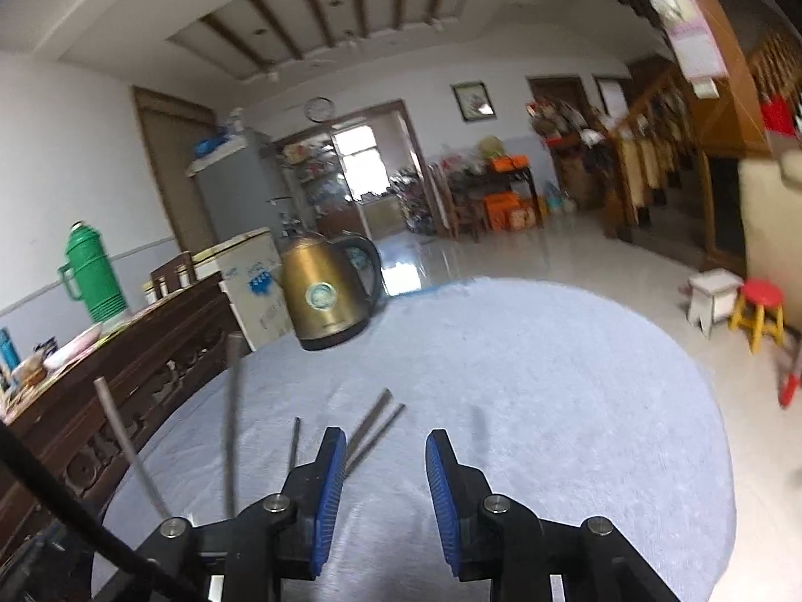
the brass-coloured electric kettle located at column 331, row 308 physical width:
20 cm
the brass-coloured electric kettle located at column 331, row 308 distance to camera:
63 cm
